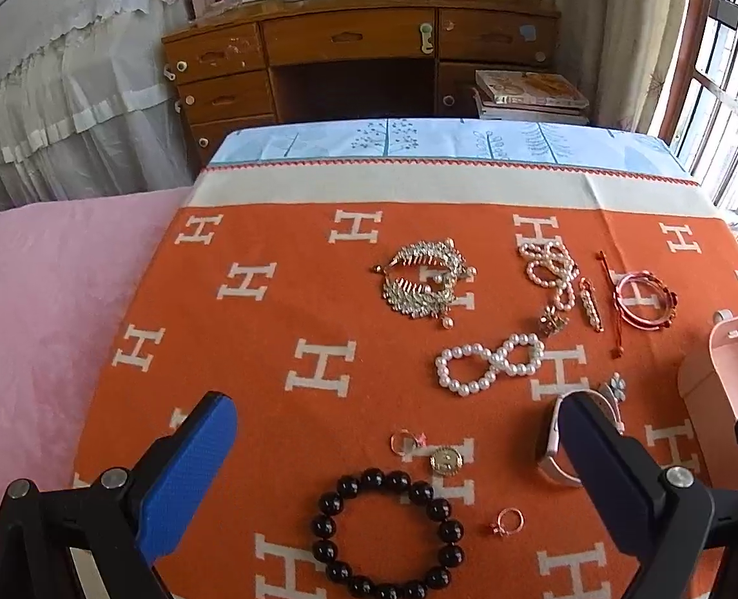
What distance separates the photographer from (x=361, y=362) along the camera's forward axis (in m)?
0.286

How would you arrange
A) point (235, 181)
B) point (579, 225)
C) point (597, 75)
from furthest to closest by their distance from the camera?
point (597, 75) > point (235, 181) > point (579, 225)

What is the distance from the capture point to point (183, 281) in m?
0.353

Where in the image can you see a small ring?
(506,523)

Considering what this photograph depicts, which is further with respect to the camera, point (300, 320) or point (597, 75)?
point (597, 75)

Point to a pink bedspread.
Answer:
(8,309)

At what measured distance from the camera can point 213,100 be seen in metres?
1.092

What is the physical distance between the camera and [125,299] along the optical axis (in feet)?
1.690

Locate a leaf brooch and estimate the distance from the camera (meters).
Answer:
(425,283), 0.325 meters

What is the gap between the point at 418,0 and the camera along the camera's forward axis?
32.80 inches

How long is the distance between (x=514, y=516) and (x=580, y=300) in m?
0.184

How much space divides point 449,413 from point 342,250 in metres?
0.176

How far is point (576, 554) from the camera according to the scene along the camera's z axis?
182 mm

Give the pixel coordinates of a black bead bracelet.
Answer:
(388,538)

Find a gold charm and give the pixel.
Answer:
(446, 460)

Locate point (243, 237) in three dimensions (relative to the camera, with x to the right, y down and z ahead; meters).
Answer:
(-0.127, -0.060, 0.380)

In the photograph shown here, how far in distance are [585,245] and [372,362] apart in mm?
228

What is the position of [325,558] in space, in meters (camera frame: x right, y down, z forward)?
(-0.028, 0.153, 0.196)

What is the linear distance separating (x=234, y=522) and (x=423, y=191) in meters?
0.345

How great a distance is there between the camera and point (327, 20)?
883 mm

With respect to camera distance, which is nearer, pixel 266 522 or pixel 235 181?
pixel 266 522

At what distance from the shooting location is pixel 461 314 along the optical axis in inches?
11.90

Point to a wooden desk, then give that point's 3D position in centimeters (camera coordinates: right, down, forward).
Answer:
(356, 45), at (-4.6, -70.3, 93.8)
